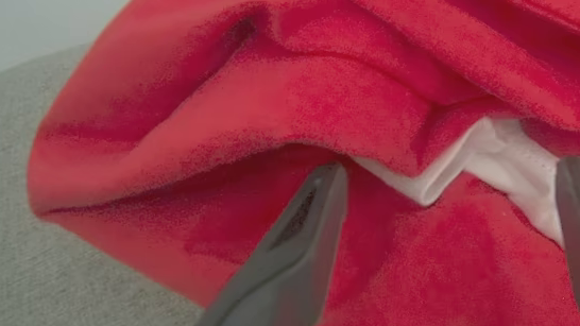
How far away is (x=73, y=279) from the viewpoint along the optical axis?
196 mm

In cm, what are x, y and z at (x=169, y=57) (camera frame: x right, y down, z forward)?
(-2.4, -2.2, 11.9)

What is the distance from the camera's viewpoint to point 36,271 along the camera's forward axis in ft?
0.669

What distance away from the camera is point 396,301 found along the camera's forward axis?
116mm

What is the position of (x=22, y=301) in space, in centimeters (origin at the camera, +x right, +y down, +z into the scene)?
(-8.2, 4.3, 19.7)

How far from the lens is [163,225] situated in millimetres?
129

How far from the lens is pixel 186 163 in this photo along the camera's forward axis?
0.360 ft

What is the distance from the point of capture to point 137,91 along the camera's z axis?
12.5cm

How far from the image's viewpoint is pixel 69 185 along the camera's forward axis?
0.130 m

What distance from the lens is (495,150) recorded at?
0.110 m

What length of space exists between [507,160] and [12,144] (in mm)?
223

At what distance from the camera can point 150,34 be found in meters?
0.121

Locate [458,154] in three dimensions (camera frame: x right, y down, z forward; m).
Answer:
(0.036, -0.002, 0.110)
